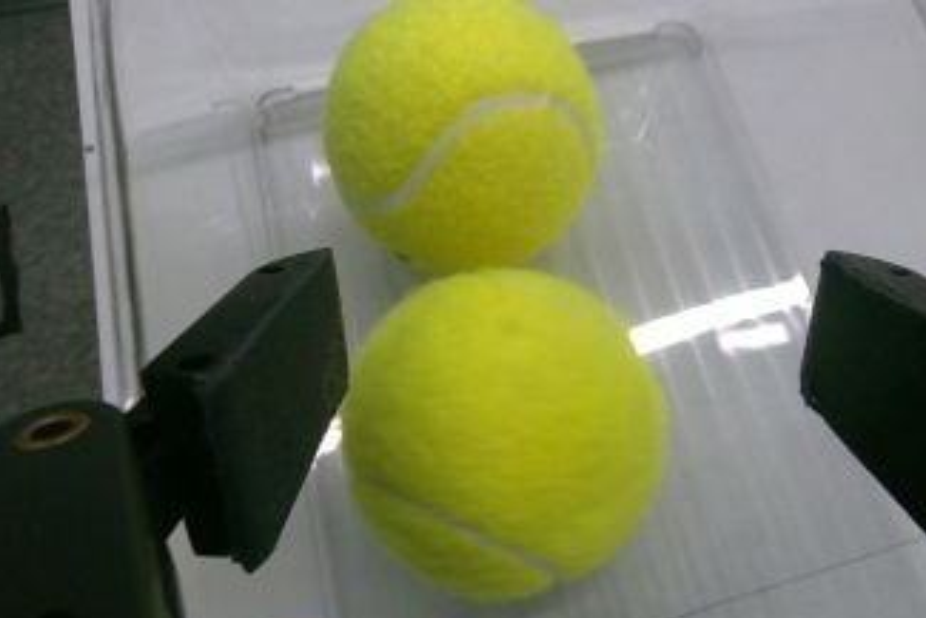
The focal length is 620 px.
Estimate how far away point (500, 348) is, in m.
0.117
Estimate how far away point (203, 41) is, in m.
0.200
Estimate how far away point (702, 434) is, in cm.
16.8
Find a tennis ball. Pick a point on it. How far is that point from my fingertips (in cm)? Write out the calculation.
Where the fingertips would meet: pixel (562, 315), depth ~ 10.8 cm
Tennis ball: pixel (463, 109), depth ~ 12.1 cm
Forward = object depth - fingertip depth = 12.1 - 10.8 = 1.3 cm
Right of the fingertips ~ -1.9 cm
Down from the fingertips ~ -4.1 cm
Distance = sqrt(forward**2 + right**2 + down**2) = sqrt(1.3**2 + (-1.9)**2 + (-4.1)**2) = 4.7 cm
